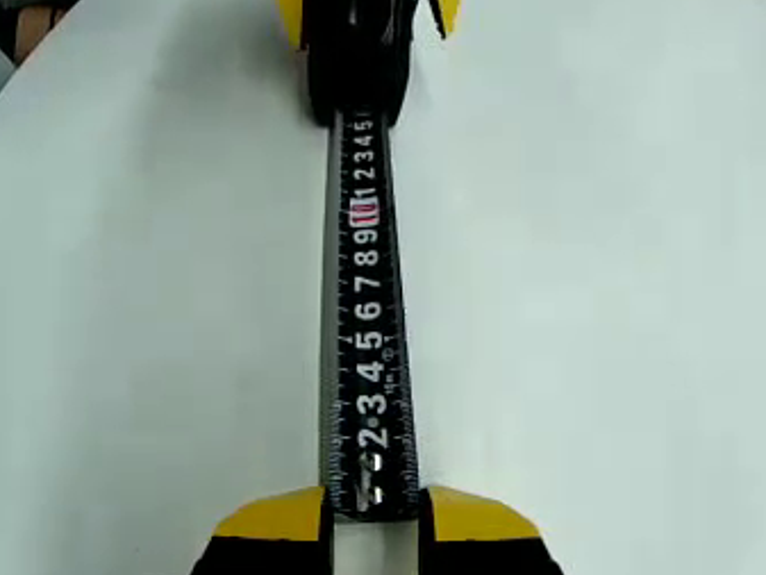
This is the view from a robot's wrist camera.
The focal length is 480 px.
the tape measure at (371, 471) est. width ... 2.3 centimetres
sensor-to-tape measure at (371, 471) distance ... 11.9 centimetres
